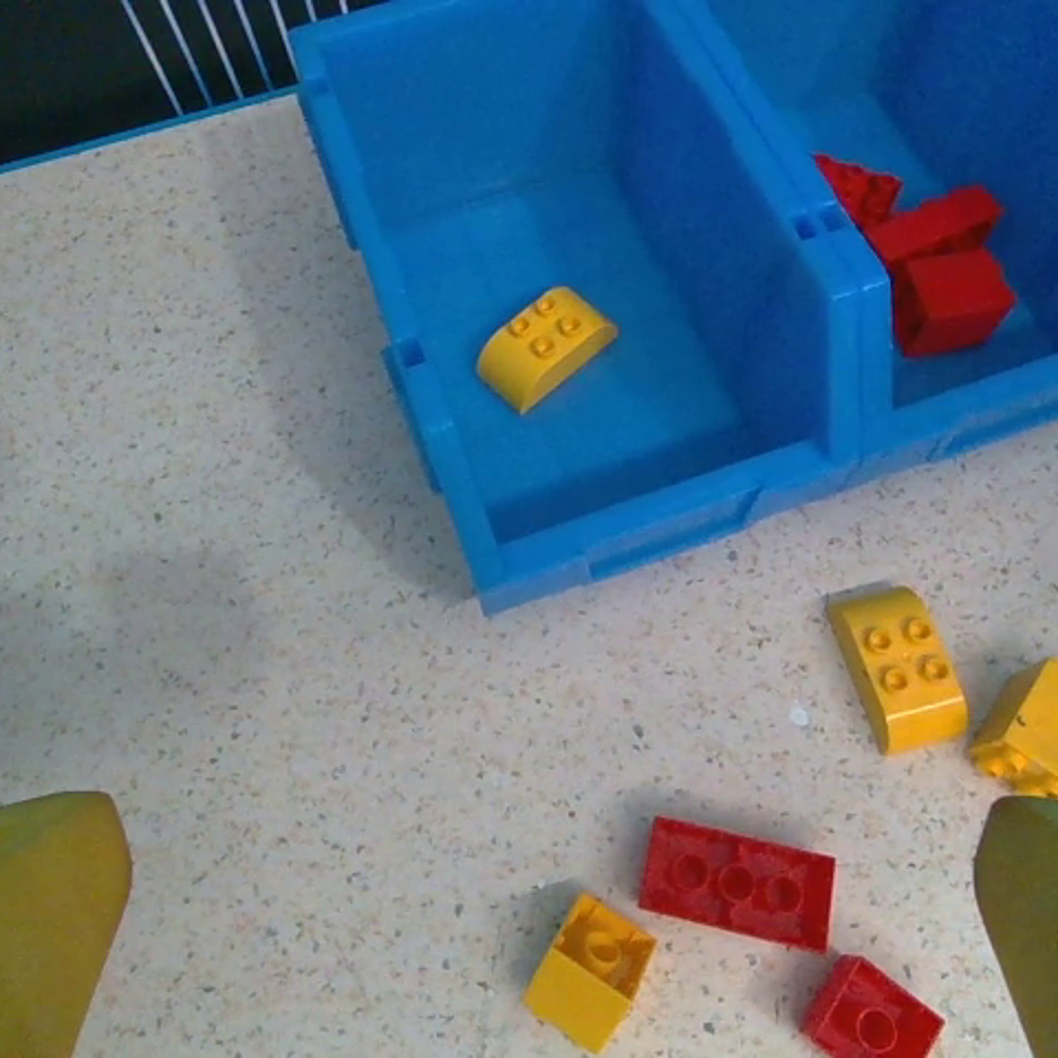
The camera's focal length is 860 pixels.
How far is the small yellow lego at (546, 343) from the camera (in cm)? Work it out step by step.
Real size ≈ 5.8 cm
Opposite edges: (493, 389), (589, 307)
Size in pixels = √((589 - 493)² + (389 - 307)²) = 126 px
Distance from the camera = focal length × real size / size in pixels = 860 × 5.8 / 126 = 39.6 cm
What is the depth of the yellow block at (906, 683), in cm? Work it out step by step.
Real size ≈ 5.9 cm
Opposite edges: (872, 596), (930, 744)
Size in pixels = √((930 - 872)² + (744 - 596)²) = 159 px
Distance from the camera = focal length × real size / size in pixels = 860 × 5.9 / 159 = 31.9 cm
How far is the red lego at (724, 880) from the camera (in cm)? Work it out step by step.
Real size ≈ 6.4 cm
Opposite edges: (646, 862), (829, 905)
Size in pixels = √((829 - 646)² + (905 - 862)²) = 188 px
Distance from the camera = focal length × real size / size in pixels = 860 × 6.4 / 188 = 29.3 cm
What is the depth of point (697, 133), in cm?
33.9
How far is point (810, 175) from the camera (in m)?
0.30
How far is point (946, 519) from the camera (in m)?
0.37
